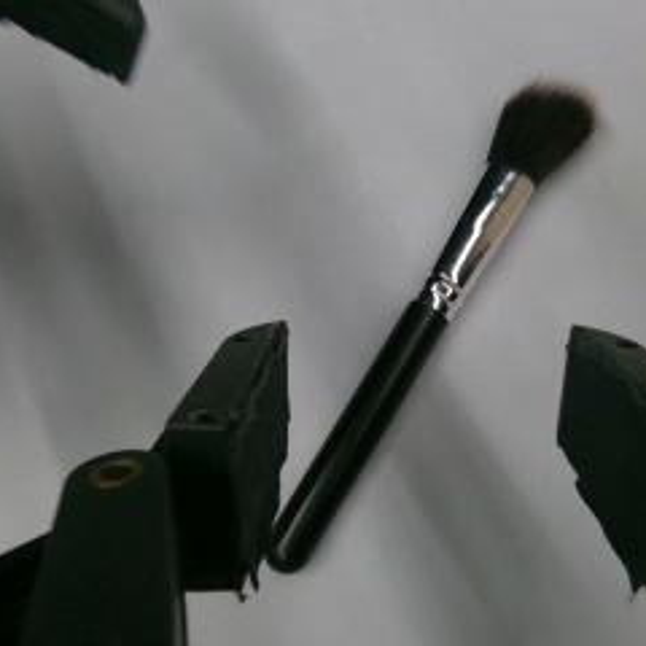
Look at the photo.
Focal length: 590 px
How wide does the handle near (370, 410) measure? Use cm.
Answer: 1.1 centimetres
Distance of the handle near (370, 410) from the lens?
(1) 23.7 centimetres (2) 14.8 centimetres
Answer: 2
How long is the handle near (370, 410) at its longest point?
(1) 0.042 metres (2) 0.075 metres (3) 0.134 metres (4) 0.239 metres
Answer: 2
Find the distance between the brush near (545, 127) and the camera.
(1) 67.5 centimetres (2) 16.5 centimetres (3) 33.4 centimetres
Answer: 2
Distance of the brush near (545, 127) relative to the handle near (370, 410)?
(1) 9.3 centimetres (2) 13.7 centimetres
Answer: 1
